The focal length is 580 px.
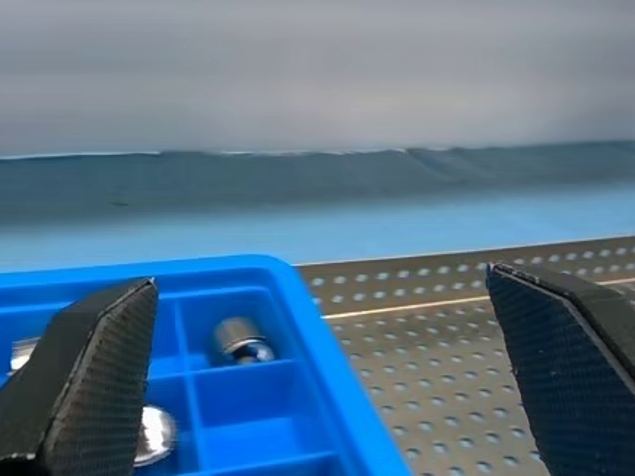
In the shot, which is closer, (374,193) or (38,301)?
(38,301)

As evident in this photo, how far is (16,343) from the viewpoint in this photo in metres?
0.277

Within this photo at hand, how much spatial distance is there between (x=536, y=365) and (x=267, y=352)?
0.720 feet

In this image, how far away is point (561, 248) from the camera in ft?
1.462

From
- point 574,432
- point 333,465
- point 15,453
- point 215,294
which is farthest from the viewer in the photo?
point 215,294

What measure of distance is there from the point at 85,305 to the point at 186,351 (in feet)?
0.742

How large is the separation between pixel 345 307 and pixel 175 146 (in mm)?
322

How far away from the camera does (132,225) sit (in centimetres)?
47.6

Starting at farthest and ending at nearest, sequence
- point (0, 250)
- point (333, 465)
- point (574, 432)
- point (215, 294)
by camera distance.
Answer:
1. point (0, 250)
2. point (215, 294)
3. point (333, 465)
4. point (574, 432)

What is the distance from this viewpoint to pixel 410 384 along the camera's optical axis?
1.085 ft

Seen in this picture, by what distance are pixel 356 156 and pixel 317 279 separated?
0.316 metres

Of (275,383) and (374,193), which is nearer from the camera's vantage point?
(275,383)

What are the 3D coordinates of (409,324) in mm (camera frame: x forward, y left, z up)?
(388, -59, -57)

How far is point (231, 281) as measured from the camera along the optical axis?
0.317 m

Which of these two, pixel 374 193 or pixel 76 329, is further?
pixel 374 193

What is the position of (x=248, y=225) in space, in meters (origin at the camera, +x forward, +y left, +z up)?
(0.498, 0.060, 0.011)

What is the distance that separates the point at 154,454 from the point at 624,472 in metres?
0.214

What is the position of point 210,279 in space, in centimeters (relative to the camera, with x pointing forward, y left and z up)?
(31.2, 5.9, -2.3)

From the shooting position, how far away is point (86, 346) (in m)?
0.073

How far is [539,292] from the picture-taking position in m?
0.091

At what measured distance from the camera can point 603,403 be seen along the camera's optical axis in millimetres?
74

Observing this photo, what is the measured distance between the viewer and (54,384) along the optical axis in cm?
6.6
